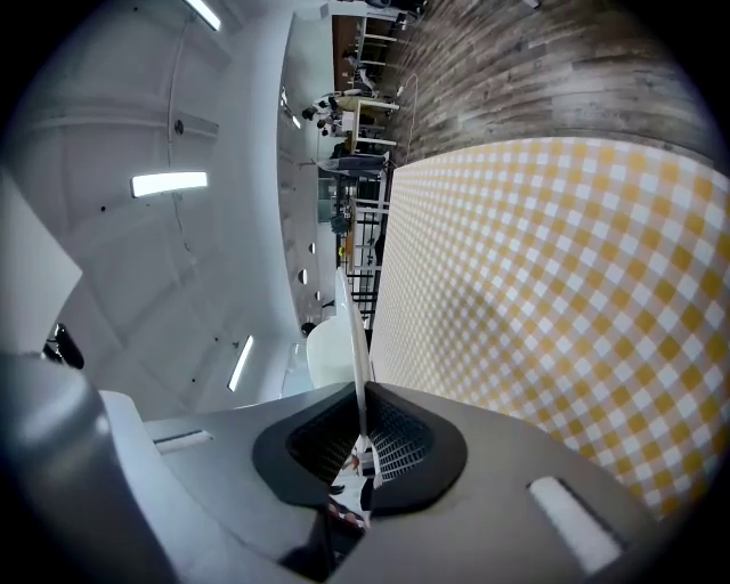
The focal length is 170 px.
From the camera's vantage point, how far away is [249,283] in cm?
351.0

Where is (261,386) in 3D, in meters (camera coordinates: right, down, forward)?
(-2.355, 2.044, 3.267)

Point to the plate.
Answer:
(354,324)

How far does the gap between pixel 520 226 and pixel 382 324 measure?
55.7 centimetres

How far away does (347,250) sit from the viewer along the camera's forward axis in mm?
2527

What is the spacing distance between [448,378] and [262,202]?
372.0 cm

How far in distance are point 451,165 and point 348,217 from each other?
218.6 cm

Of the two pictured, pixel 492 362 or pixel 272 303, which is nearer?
pixel 492 362

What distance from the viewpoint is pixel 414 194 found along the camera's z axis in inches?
13.50

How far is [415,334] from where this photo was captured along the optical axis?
0.35 m

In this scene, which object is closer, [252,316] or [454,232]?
[454,232]

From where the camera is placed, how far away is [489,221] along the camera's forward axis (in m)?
0.15

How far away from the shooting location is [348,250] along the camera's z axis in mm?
2471

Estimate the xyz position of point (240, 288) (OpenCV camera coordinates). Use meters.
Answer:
(-2.962, -0.178, 3.510)

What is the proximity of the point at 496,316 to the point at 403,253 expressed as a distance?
30.2 cm

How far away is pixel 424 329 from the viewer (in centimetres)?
31.0

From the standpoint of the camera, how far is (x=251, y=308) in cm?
387.0
